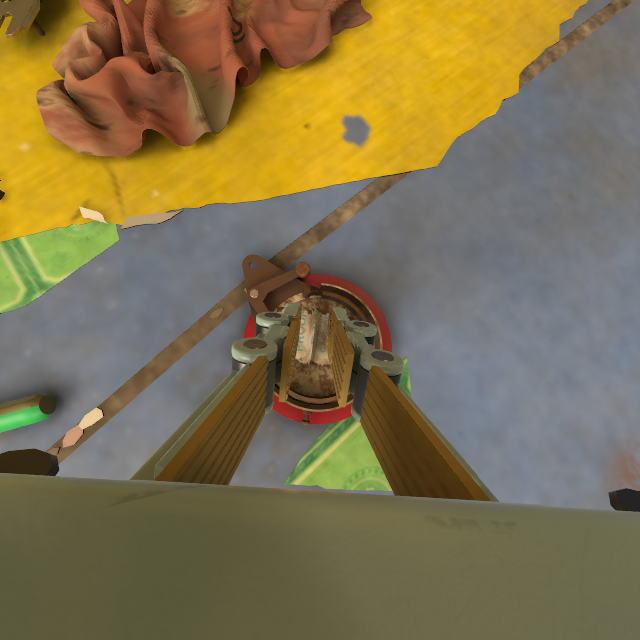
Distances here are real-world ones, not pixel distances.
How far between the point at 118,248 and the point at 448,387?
0.359 metres

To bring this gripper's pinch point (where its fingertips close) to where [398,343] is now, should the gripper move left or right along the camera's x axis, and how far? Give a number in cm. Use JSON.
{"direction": "right", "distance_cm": 8.4}

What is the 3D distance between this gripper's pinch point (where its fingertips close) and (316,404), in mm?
76

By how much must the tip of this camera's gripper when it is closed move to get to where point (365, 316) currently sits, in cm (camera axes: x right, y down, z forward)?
(4.5, -1.3, 3.7)

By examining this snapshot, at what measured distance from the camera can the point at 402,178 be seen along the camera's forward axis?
11.87 inches

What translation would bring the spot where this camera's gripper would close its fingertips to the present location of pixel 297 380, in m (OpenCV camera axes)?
(-0.016, 0.045, 0.042)

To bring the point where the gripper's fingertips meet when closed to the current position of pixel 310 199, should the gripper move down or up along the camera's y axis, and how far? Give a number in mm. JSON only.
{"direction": "up", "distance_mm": 141}

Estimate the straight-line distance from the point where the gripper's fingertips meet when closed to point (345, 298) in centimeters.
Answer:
5.6

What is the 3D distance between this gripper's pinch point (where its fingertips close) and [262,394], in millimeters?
88

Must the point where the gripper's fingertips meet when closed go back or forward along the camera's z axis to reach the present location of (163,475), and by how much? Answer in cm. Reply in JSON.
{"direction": "back", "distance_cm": 14.4}

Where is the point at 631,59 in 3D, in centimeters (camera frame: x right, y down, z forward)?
(41.7, -34.9, 35.4)

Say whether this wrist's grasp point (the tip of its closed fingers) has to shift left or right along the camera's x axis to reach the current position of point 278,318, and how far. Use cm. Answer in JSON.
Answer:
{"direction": "left", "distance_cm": 2.2}

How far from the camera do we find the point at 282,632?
0.062ft

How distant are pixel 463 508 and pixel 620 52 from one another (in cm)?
63.1

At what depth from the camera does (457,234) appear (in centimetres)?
29.4

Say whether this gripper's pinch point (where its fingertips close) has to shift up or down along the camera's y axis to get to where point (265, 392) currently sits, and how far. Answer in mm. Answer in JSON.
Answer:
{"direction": "down", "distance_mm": 23}

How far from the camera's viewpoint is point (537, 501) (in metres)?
0.256

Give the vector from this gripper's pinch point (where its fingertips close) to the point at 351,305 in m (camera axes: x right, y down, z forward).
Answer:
(0.033, -0.023, 0.038)

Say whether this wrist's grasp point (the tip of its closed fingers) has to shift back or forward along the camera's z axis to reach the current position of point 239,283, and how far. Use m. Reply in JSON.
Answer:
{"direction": "forward", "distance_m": 0.068}

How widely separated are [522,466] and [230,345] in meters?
0.310
